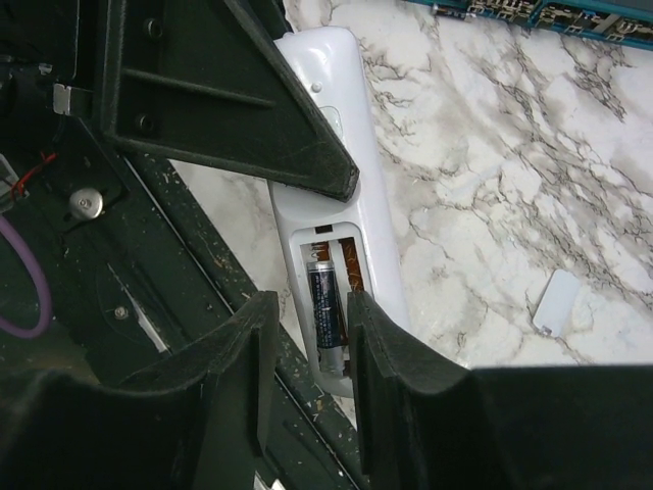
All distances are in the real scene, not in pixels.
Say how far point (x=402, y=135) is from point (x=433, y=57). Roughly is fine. 8 cm
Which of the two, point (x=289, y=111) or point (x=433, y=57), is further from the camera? point (x=433, y=57)
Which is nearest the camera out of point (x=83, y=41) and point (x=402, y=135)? point (x=83, y=41)
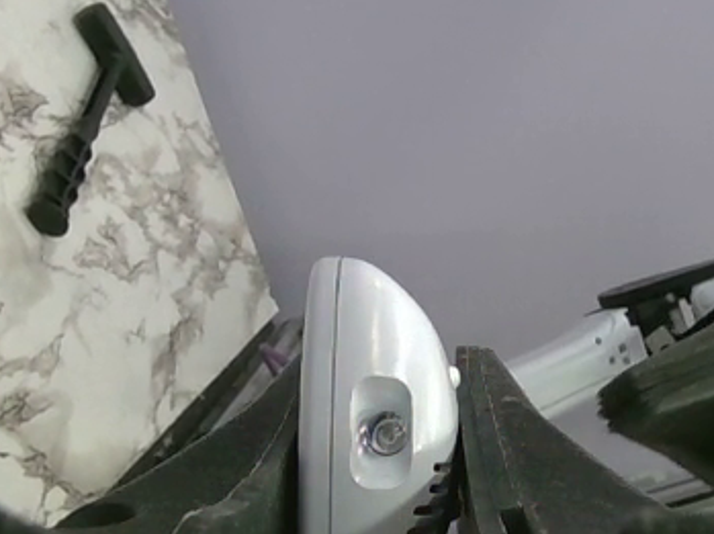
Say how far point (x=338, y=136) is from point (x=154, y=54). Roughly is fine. 20 cm
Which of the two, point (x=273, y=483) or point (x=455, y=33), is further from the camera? point (x=455, y=33)
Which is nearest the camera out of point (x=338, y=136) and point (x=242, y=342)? point (x=242, y=342)
